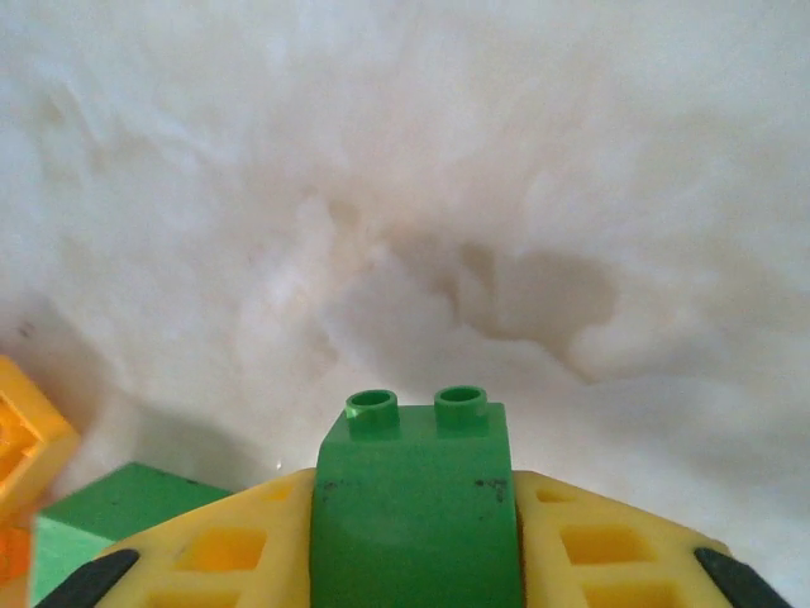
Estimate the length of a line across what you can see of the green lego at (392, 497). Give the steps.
Actual size ≈ 3.3 cm
Opposite edges: (313, 497), (514, 497)
Size in pixels = 514 - 313 = 201 px
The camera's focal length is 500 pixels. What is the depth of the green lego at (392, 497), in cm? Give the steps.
Depth = focal length · actual size / size in pixels = 500 · 3.3 / 201 = 8.2 cm
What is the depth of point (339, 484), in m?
0.08
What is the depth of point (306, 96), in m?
0.13
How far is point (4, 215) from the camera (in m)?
0.15
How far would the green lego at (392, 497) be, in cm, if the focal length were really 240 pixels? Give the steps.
Depth = focal length · actual size / size in pixels = 240 · 3.3 / 201 = 3.9 cm
